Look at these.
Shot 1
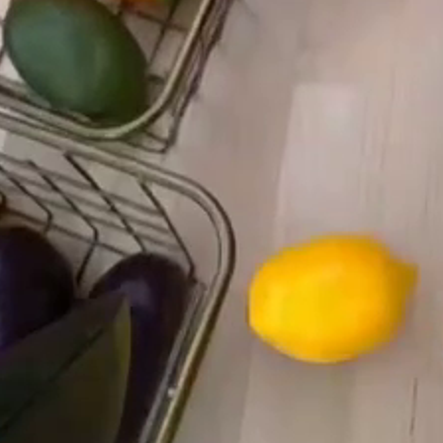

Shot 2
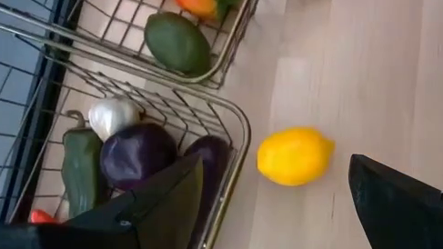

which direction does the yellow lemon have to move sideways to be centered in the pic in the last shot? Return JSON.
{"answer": "left"}

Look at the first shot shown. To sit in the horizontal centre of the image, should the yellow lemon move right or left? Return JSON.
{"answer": "left"}

